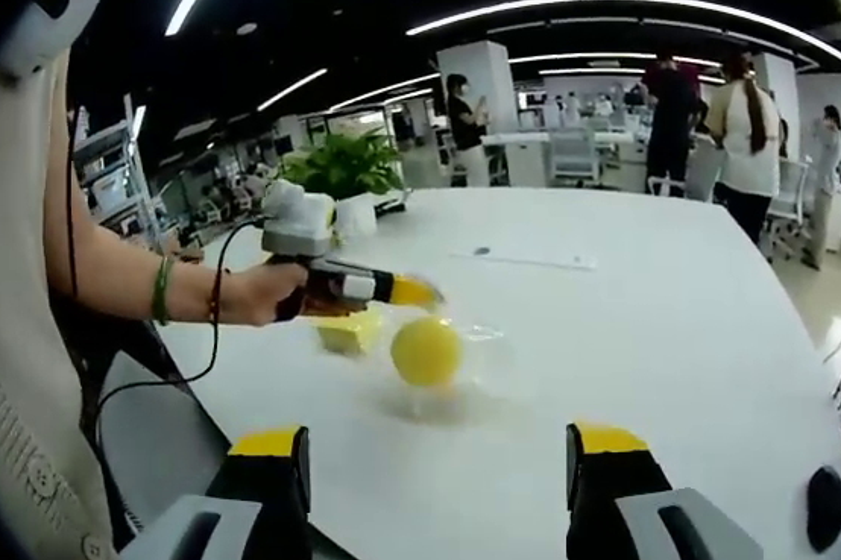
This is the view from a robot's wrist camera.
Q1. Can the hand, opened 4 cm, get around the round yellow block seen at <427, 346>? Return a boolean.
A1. False

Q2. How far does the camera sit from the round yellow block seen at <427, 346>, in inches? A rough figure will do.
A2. 13 in

